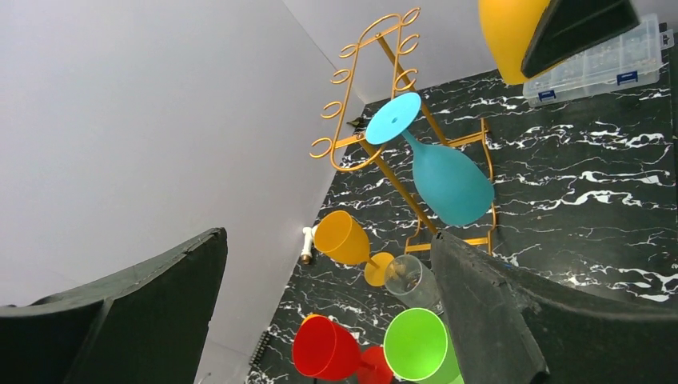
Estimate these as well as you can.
Depth to the green cup seen at (417, 340), please. [cm] Return JSON.

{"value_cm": 45.4}

The green cup seen at (417, 340) is on the left or the right of the end effector? Return JSON.

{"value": "right"}

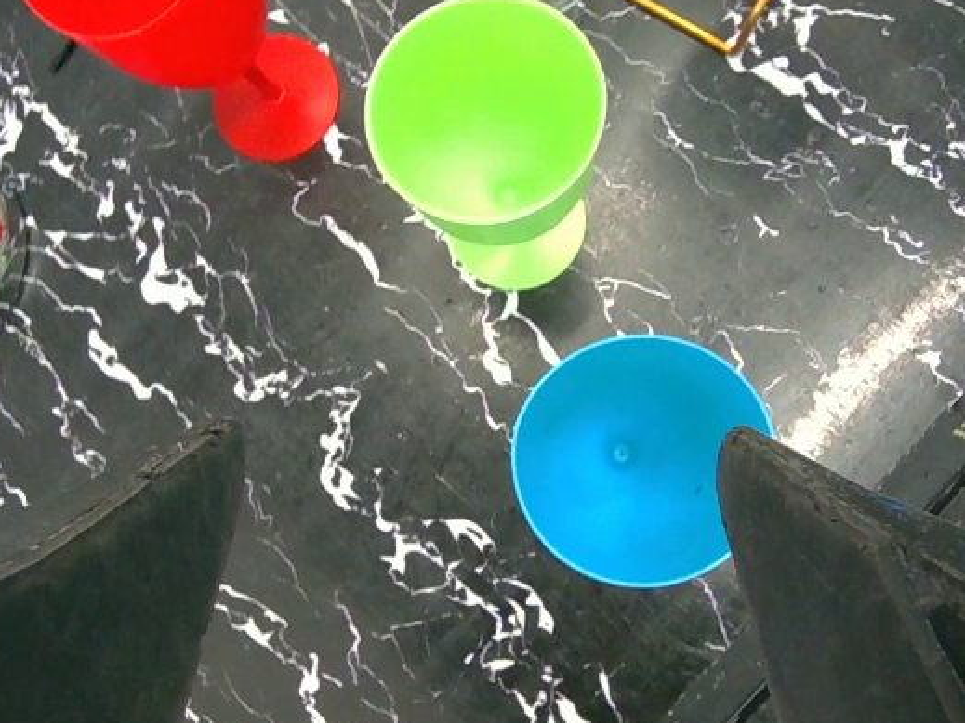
Depth to the green cup seen at (484, 92), please. [cm] Return JSON.

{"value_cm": 32.0}

The gold rack seen at (664, 13) is on the left or the right of the end effector? Return JSON.

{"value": "right"}

